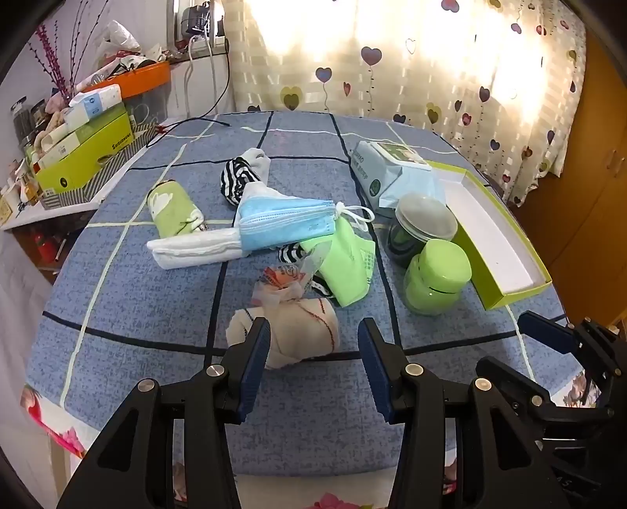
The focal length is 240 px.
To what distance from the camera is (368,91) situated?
1.987 feet

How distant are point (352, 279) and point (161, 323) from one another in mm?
181

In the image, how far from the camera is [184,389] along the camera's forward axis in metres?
0.066

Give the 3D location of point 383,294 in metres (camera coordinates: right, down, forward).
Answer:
(0.071, 0.031, 0.227)

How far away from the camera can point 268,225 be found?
0.193m

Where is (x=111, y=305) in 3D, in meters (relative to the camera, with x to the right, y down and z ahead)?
(-0.214, 0.046, 0.188)

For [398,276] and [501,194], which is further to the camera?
[501,194]

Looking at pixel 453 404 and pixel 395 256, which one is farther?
pixel 395 256

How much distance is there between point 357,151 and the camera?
34.5cm

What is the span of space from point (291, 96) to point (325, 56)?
0.512 feet

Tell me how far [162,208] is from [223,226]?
0.274 ft

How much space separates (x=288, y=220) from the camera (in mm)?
198

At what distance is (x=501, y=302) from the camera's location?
0.681 feet

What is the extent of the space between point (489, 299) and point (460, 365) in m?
0.089

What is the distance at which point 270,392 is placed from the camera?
16.1 centimetres

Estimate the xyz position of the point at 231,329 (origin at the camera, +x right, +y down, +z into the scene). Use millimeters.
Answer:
(-58, 48, 163)

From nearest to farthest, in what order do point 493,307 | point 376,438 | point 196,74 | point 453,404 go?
point 453,404
point 376,438
point 493,307
point 196,74

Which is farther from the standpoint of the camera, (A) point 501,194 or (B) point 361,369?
(A) point 501,194

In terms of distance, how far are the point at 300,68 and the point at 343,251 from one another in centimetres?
59.1

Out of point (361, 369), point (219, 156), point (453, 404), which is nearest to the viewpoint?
point (453, 404)

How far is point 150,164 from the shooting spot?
0.365 m

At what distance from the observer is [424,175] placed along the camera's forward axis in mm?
267

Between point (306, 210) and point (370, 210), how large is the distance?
0.141 metres
